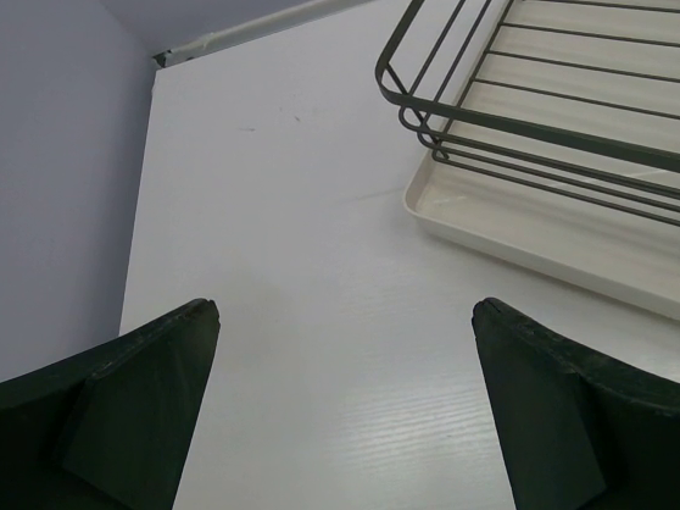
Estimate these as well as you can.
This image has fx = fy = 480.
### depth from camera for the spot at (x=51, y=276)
0.423 m

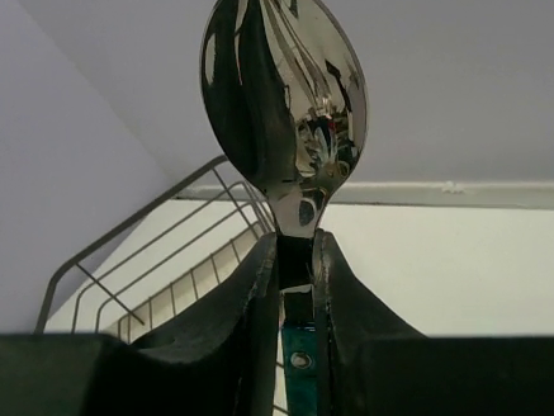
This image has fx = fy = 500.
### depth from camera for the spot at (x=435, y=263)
0.475 m

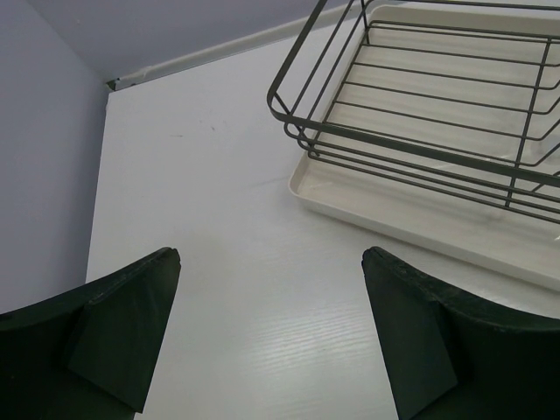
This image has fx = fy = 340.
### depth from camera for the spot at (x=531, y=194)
0.299 m

